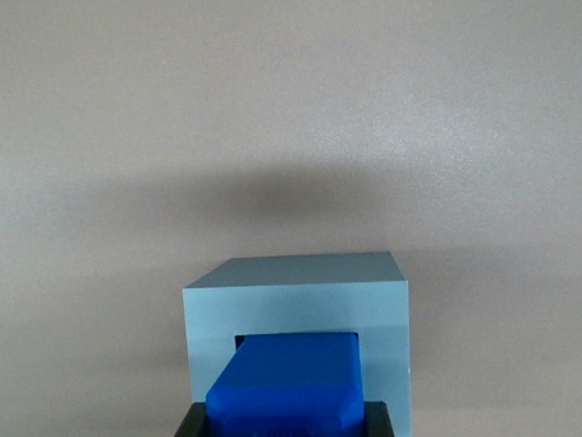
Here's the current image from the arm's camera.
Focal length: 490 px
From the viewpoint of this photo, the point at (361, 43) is 26.2 cm away.
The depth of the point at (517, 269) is 25.8 cm.
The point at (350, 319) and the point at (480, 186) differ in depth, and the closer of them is the point at (350, 319).
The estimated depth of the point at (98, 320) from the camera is 28.8 cm.
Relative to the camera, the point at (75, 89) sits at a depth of 28.2 cm.
